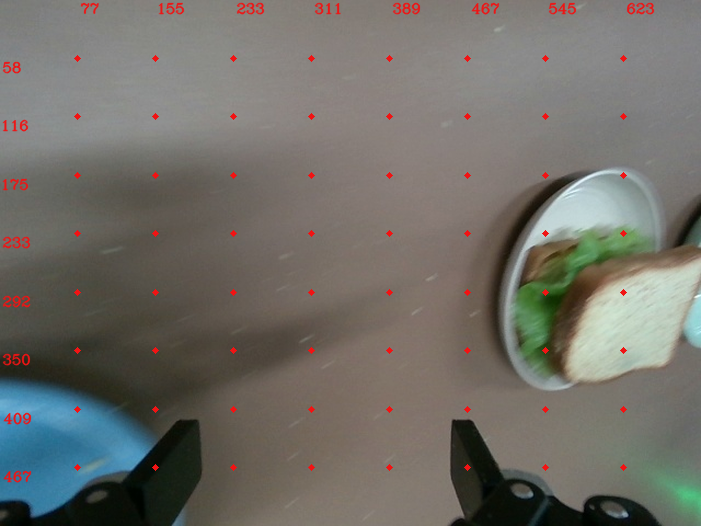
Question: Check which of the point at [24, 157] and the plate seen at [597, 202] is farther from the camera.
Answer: the plate seen at [597, 202]

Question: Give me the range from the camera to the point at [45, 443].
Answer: 8.5 inches

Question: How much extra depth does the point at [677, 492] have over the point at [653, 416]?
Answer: 4.0 inches

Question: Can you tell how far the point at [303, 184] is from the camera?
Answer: 10.0 inches

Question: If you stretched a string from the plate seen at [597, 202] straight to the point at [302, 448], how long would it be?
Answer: 12.7 inches

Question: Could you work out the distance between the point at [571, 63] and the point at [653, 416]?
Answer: 18.6 inches

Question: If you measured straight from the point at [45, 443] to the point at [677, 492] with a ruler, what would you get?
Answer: 32.5 inches

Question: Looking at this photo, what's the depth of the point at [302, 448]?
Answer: 11.9 inches

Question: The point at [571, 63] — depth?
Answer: 12.8 inches

